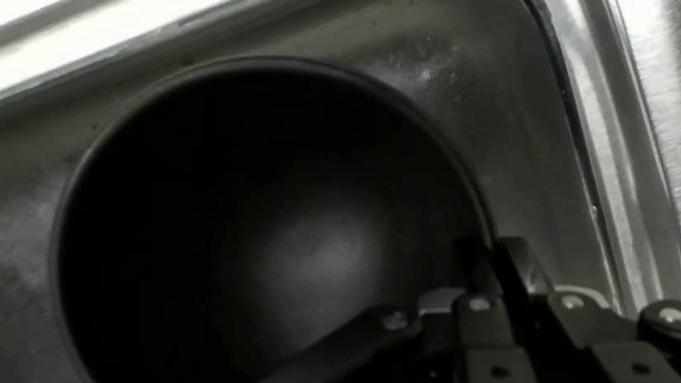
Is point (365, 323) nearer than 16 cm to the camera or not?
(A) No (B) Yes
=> (B)
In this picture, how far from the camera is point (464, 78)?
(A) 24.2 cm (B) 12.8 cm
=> (A)
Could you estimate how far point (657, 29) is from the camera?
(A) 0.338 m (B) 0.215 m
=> (B)
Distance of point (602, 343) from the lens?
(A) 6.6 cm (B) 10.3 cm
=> (B)
